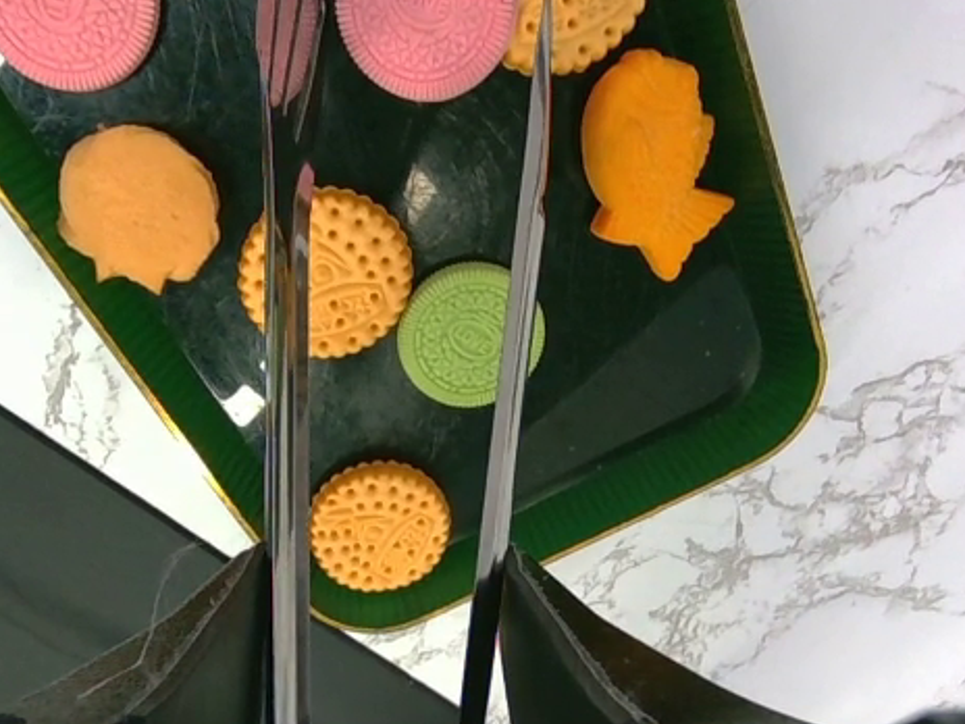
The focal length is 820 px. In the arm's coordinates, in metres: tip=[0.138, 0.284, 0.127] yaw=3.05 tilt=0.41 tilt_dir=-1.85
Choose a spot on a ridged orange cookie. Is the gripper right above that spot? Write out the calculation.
Ridged orange cookie: pixel (379, 512)
Spot straight below the gripper: (352, 361)
Offset right in the image ≈ 0.007 m
Offset up in the image ≈ -0.049 m
Image right, in the arm's axes = (cos(yaw), sin(yaw)) = (cos(3.05), sin(3.05)) = (-0.996, 0.091)
Image up, in the arm's axes = (-sin(yaw), cos(yaw)) = (-0.091, -0.996)
Move = offset right * image right + offset up * image up = 0.007 * (-0.996, 0.091) + (-0.049) * (-0.091, -0.996) = (-0.003, 0.049) m
Goal = tip + move = (0.138, 0.284) + (-0.003, 0.049) = (0.135, 0.333) m
Distance to move = sqrt((-0.003)^2 + 0.049^2) = 0.049 m
Lined up (within 0.02 m)? 0.049 >= 0.02, so no
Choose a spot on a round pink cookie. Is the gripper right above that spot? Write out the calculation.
Round pink cookie: pixel (73, 19)
Spot straight below the gripper: (352, 361)
Offset right in the image ≈ -0.066 m
Offset up in the image ≈ 0.093 m
Image right, in the arm's axes = (cos(yaw), sin(yaw)) = (cos(3.05), sin(3.05)) = (-0.996, 0.091)
Image up, in the arm's axes = (-sin(yaw), cos(yaw)) = (-0.091, -0.996)
Move = offset right * image right + offset up * image up = -0.066 * (-0.996, 0.091) + 0.093 * (-0.091, -0.996) = (0.057, -0.099) m
Goal = tip + move = (0.138, 0.284) + (0.057, -0.099) = (0.195, 0.185) m
Distance to move = sqrt(0.057^2 + (-0.099)^2) = 0.114 m
Lined up (within 0.02 m)? 0.114 >= 0.02, so no
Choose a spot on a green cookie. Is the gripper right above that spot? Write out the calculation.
Green cookie: pixel (452, 325)
Spot straight below the gripper: (352, 361)
Offset right in the image ≈ 0.030 m
Offset up in the image ≈ 0.013 m
Image right, in the arm's axes = (cos(yaw), sin(yaw)) = (cos(3.05), sin(3.05)) = (-0.996, 0.091)
Image up, in the arm's axes = (-sin(yaw), cos(yaw)) = (-0.091, -0.996)
Move = offset right * image right + offset up * image up = 0.030 * (-0.996, 0.091) + 0.013 * (-0.091, -0.996) = (-0.031, -0.010) m
Goal = tip + move = (0.138, 0.284) + (-0.031, -0.010) = (0.107, 0.274) m
Distance to move = sqrt((-0.031)^2 + (-0.010)^2) = 0.033 m
Lined up (within 0.02 m)? 0.033 >= 0.02, so no
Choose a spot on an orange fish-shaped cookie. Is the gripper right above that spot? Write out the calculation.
Orange fish-shaped cookie: pixel (647, 132)
Spot straight below the gripper: (352, 361)
Offset right in the image ≈ 0.077 m
Offset up in the image ≈ 0.066 m
Image right, in the arm's axes = (cos(yaw), sin(yaw)) = (cos(3.05), sin(3.05)) = (-0.996, 0.091)
Image up, in the arm's axes = (-sin(yaw), cos(yaw)) = (-0.091, -0.996)
Move = offset right * image right + offset up * image up = 0.077 * (-0.996, 0.091) + 0.066 * (-0.091, -0.996) = (-0.083, -0.059) m
Goal = tip + move = (0.138, 0.284) + (-0.083, -0.059) = (0.055, 0.225) m
Distance to move = sqrt((-0.083)^2 + (-0.059)^2) = 0.102 m
Lined up (within 0.02 m)? 0.102 >= 0.02, so no
